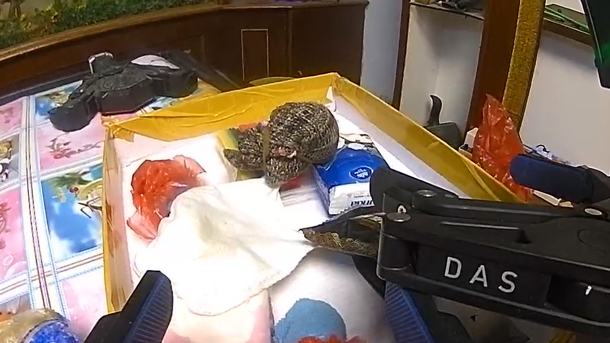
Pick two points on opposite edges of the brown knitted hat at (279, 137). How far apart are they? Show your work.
Real size ≈ 4.5 cm
Endpoints: (269, 116), (299, 176)
Size in pixels = √((299 − 269)² + (176 − 116)²) = 67 px
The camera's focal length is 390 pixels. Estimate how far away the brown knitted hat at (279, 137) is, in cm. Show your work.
Depth = focal length × real size / size in pixels = 390 × 4.5 / 67 = 26.2 cm
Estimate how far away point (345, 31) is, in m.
1.501
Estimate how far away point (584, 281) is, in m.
0.067
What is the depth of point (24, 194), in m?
0.300
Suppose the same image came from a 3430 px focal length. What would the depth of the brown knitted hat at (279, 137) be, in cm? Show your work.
Depth = focal length × real size / size in pixels = 3430 × 4.5 / 67 = 230.4 cm
